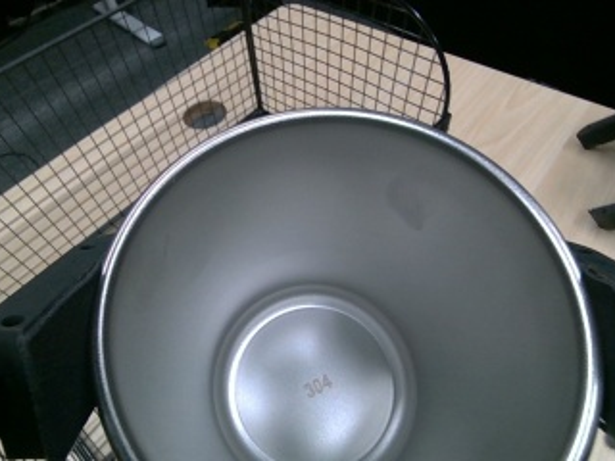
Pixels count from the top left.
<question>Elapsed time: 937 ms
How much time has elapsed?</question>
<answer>937 ms</answer>
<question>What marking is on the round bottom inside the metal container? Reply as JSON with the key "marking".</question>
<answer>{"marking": "304"}</answer>
<question>Which sits further from the lens, the cup at x=337, y=317 or point x=166, y=148?</question>
<answer>Point x=166, y=148 is the more distant one.</answer>
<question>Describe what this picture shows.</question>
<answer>A view looks down into an empty, shiny metal container held between black gripper parts, with black wire mesh and a light wooden surface behind it.</answer>
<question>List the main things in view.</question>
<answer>Metal container, black wire mesh, wooden surface, black gripper parts</answer>
<question>Which is the closer of the two, point x=343, y=277 or point x=27, y=129?</question>
<answer>Point x=343, y=277 is closer to the camera.</answer>
<question>Could you check if point x=537, y=89 is closer to the camera than 20cm? Answer yes or no.</question>
<answer>No.</answer>
<question>How far away does point x=258, y=369 sit from the point where this was shot (centimetres)?</question>
<answer>Estimated at 10.7cm.</answer>
